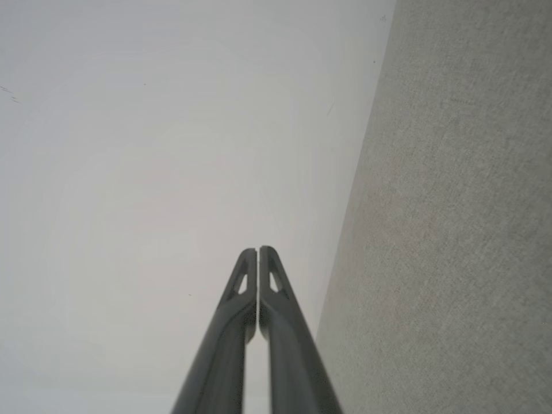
Question: Which is more close to camera, point (391, 265) or point (513, 284)?
Answer: Point (513, 284)

Question: Report the depth value at point (16, 66). Report lengths in m.
Answer: 0.479 m

Question: How far is point (401, 124) from where the picture was taken? Report lengths in m.
Answer: 0.290 m

Question: Please tell me the depth of point (262, 189) as seen from the camera. Report lengths in m.
Answer: 0.628 m

Question: How far does point (401, 124) sit from point (391, 265)? Report lengths in m.
Answer: 0.138 m

Question: What distance is there between point (513, 284) and point (262, 189)? Report lengths in m.
Answer: 0.499 m

Question: How far is point (32, 217) to point (183, 262)? Report lengths in m.
Answer: 0.375 m

